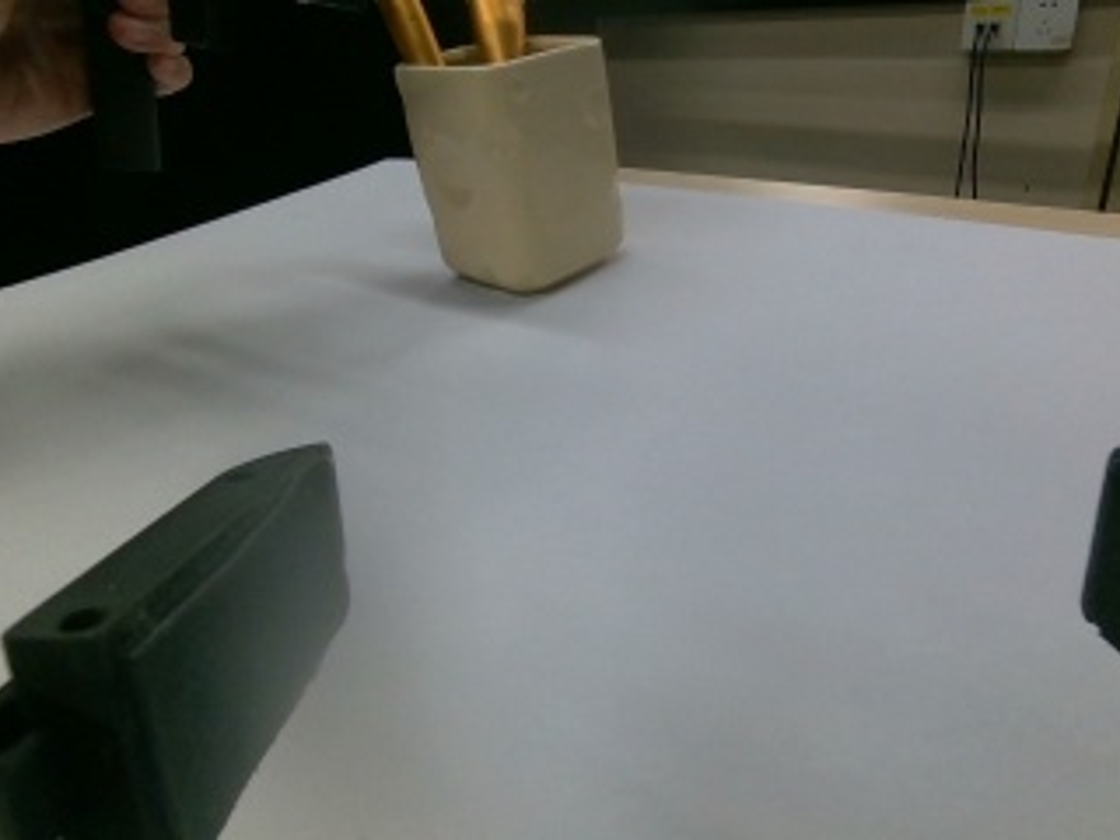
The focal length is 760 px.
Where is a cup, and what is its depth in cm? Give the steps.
Location: (512, 159)
Opposite edges: (497, 64), (547, 286)
Apparent size = √((547 − 497)² + (286 − 64)²) = 228 px
Physical size ≈ 10.2 cm
Depth = focal length × physical size / apparent size = 760 × 10.2 / 228 = 34.0 cm
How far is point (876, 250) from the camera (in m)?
0.39
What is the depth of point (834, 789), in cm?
15.4
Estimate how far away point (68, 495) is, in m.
0.28
